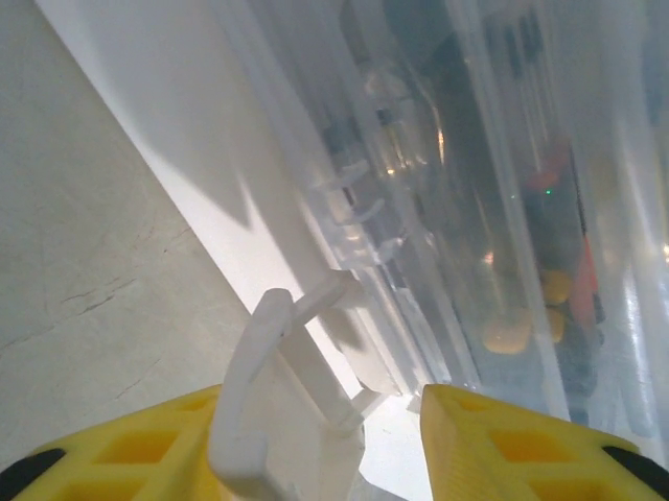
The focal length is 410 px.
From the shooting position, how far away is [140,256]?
0.418 feet

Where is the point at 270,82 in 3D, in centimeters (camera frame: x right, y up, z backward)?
(-1.1, 3.2, -7.7)

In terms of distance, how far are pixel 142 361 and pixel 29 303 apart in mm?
35

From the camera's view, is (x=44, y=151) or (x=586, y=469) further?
(x=44, y=151)

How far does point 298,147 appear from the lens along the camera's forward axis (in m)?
0.082

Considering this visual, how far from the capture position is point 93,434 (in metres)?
0.067

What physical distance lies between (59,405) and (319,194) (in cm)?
9.1

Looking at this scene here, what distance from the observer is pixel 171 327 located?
0.134 meters

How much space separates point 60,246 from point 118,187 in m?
0.024

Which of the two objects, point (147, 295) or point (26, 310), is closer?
point (26, 310)

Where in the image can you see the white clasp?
(251, 365)

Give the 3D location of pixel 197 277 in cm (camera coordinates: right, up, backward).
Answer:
(-4.5, -0.9, -14.1)

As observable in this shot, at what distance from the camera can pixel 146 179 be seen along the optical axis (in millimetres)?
130

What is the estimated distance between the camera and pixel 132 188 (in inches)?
4.98

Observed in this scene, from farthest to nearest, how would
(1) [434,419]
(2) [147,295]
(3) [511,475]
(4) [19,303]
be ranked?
(2) [147,295], (4) [19,303], (1) [434,419], (3) [511,475]

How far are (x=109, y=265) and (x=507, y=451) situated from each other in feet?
0.368

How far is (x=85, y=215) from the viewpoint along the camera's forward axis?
116 millimetres

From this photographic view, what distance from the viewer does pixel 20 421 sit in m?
0.103
